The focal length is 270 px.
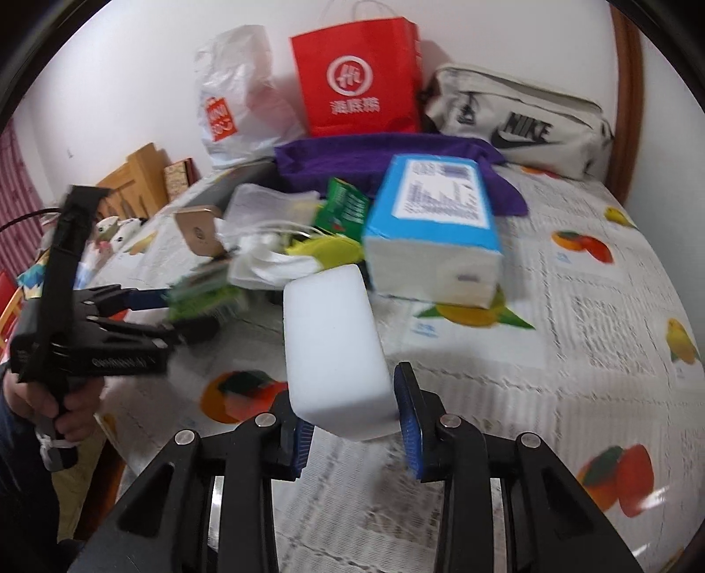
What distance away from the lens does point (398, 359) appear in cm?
16.4

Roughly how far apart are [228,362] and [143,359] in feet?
0.223

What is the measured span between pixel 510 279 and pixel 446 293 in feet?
0.223

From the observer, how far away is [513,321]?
0.564 feet

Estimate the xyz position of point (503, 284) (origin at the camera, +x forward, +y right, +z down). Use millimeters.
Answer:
(198, 118, -13)

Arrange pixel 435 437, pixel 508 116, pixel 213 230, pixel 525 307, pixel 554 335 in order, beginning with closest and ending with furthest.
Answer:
pixel 435 437, pixel 554 335, pixel 525 307, pixel 213 230, pixel 508 116

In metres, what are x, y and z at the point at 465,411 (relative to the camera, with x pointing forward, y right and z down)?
(0.136, 0.061, 0.063)

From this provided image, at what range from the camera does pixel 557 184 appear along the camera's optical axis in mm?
330

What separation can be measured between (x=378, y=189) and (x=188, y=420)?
0.962 feet

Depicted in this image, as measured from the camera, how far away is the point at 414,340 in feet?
0.566

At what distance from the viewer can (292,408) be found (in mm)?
73

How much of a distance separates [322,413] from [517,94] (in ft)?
1.736

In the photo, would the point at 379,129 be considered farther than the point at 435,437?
Yes

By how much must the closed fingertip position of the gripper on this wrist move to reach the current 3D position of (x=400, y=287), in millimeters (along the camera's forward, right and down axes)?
(61, 29, -45)

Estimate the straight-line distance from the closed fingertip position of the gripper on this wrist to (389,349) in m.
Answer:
0.046

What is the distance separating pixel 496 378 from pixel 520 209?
22.0cm

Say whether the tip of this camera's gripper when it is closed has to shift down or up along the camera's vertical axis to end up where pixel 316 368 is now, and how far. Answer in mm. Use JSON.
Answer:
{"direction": "up", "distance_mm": 17}

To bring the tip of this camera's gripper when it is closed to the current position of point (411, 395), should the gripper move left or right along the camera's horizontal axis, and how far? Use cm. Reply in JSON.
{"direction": "right", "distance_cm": 1.7}

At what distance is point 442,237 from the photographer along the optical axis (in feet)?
0.508

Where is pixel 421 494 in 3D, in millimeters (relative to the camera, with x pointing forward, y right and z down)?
(109, 32, 99)

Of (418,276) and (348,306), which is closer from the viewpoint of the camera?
(348,306)

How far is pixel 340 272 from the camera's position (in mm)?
93

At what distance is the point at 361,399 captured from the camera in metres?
0.070

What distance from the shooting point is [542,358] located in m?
0.148

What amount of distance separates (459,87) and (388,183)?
13.55 inches

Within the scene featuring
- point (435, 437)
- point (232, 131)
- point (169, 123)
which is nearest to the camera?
point (435, 437)
